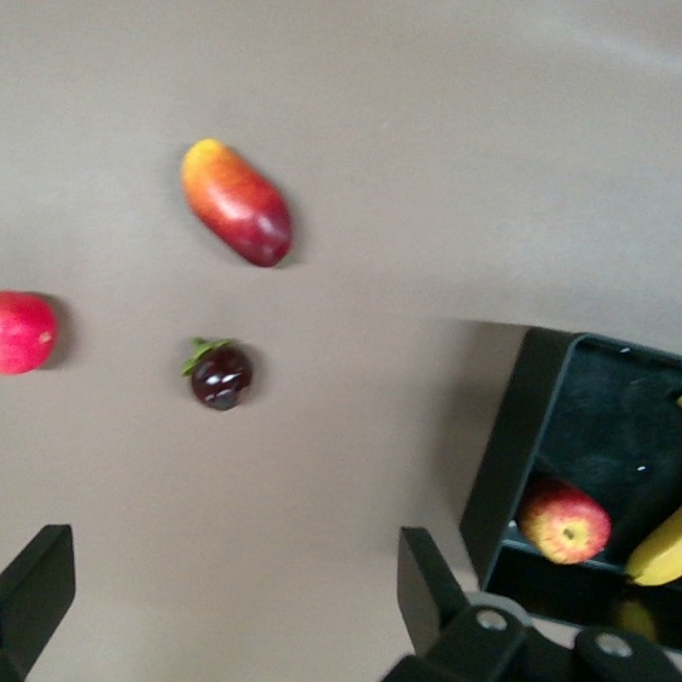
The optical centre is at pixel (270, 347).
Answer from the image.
Give the apple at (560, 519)'s coordinates in the camera frame, in inches, with axes x right, y down, z forward.

[10.0, 6.0, 18.9]

